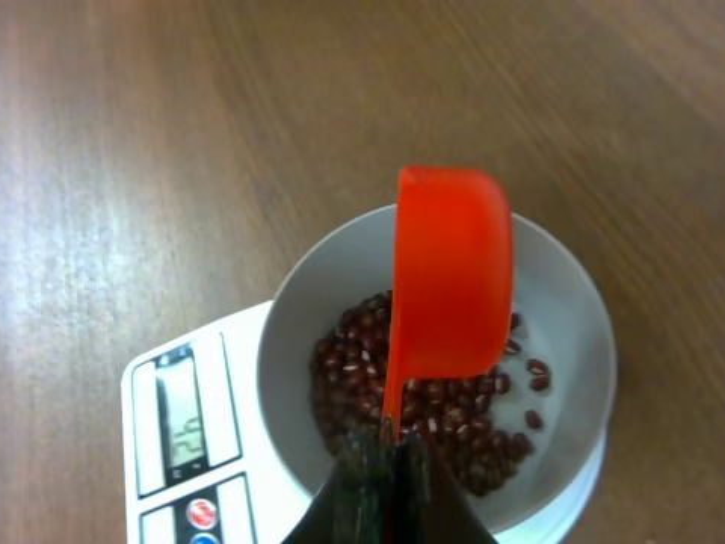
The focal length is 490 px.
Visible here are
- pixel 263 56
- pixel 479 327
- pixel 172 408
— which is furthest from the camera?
pixel 263 56

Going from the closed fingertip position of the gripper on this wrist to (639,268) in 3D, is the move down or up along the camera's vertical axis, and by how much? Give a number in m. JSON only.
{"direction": "up", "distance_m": 0.037}

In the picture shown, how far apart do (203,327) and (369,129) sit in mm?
172

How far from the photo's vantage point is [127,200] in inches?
13.87

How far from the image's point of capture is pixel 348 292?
8.08 inches

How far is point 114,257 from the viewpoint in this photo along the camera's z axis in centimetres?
33.0

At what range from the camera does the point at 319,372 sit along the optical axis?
19.3cm

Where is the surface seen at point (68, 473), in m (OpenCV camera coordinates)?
(-0.152, 0.105, 0.264)

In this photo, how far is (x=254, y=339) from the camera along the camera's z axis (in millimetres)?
250

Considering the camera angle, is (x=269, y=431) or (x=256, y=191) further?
(x=256, y=191)

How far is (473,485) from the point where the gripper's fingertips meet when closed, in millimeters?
97

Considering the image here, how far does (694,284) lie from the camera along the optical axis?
23.8 centimetres

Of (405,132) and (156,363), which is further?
(405,132)

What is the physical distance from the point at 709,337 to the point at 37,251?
0.41m

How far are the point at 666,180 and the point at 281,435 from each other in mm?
253

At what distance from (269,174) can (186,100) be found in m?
0.12

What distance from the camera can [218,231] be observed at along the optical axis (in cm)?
32.1

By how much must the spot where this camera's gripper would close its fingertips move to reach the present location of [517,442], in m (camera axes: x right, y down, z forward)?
(0.051, 0.029, 0.085)

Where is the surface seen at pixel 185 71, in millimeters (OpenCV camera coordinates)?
(-144, -164, 412)

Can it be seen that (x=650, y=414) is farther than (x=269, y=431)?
Yes

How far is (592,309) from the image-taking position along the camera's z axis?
0.16 m

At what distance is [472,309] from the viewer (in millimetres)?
107

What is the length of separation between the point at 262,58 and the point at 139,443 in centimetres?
30.0

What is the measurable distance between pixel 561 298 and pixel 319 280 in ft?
0.30

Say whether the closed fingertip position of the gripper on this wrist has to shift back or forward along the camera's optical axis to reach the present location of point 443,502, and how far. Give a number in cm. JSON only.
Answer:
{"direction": "back", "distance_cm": 3.0}

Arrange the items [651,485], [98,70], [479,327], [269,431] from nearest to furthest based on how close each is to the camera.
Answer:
[479,327] → [269,431] → [651,485] → [98,70]

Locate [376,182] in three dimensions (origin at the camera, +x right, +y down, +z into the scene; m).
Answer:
(0.010, -0.057, 0.313)
